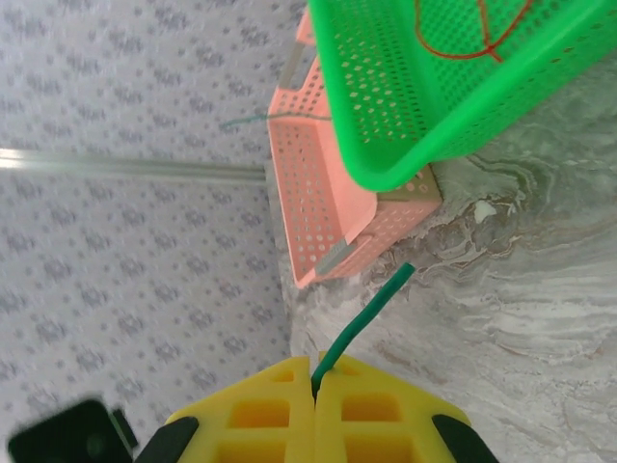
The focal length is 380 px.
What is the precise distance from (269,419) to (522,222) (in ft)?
0.88

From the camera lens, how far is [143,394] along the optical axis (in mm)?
674

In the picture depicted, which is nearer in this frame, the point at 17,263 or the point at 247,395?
the point at 247,395

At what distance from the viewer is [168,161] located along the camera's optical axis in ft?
2.85

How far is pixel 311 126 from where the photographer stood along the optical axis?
0.61m

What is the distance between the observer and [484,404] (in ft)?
1.02

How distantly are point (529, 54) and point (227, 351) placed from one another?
0.72m

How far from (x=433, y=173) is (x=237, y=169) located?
2.112ft

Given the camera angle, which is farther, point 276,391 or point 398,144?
point 398,144

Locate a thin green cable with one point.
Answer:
[363,313]

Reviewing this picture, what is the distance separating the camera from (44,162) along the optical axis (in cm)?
77.7

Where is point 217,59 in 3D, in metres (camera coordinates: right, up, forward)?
(-0.159, 0.297, 0.645)

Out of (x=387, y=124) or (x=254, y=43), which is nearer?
(x=387, y=124)

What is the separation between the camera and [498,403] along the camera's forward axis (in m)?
0.30

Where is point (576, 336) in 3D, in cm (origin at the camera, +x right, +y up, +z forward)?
(17.5, -6.8, 24.4)

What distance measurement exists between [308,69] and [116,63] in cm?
33.2

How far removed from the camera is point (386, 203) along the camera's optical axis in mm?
321

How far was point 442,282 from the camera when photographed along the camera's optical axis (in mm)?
358
